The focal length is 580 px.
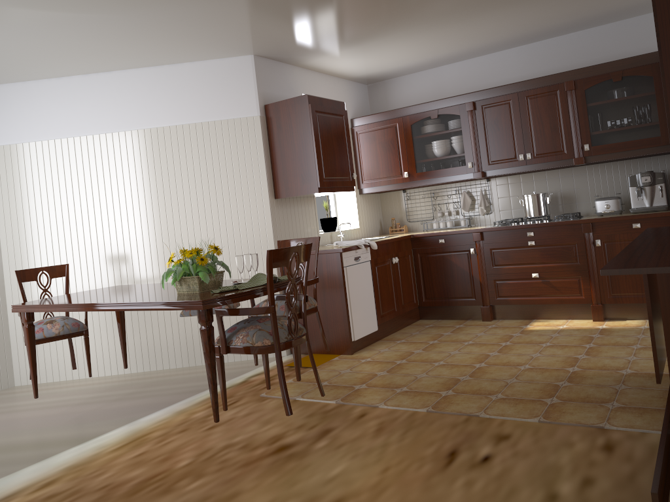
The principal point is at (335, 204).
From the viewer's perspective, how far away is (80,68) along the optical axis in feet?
14.9

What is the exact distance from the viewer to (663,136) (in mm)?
4391

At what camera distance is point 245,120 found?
4.68 meters

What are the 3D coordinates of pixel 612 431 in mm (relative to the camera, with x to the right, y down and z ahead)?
(1201, 981, 2506)

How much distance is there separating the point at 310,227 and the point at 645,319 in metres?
2.77

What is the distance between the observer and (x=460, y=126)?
5260mm

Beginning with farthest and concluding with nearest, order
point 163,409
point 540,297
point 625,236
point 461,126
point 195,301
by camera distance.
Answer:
point 461,126 > point 540,297 > point 625,236 > point 163,409 > point 195,301

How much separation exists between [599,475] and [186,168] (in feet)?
11.8

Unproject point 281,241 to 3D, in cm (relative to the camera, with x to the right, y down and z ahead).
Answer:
(-36, 25, 391)

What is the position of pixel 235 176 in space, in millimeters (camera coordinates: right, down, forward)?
(-807, -226, 4676)

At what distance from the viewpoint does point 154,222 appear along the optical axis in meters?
4.67

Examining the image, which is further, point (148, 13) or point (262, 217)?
point (262, 217)

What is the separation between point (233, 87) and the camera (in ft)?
15.4

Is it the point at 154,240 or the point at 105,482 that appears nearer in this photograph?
the point at 105,482

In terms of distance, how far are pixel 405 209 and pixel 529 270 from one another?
1.58 m

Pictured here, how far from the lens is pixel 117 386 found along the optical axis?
168 inches

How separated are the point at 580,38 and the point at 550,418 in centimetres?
364

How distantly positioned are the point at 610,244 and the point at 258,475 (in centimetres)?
333

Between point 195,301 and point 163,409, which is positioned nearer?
point 195,301

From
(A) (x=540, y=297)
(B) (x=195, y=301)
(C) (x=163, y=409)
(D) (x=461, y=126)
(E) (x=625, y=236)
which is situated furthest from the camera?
(D) (x=461, y=126)

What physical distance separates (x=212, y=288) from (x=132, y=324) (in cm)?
210

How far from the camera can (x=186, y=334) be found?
465cm

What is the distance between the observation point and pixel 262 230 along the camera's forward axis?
15.3 feet
